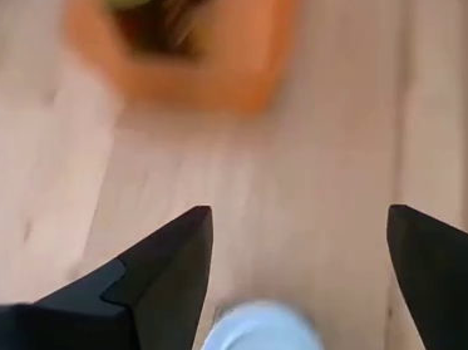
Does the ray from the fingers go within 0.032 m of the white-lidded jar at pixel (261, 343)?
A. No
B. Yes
A.
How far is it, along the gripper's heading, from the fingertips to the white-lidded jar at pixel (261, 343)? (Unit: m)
0.012 m
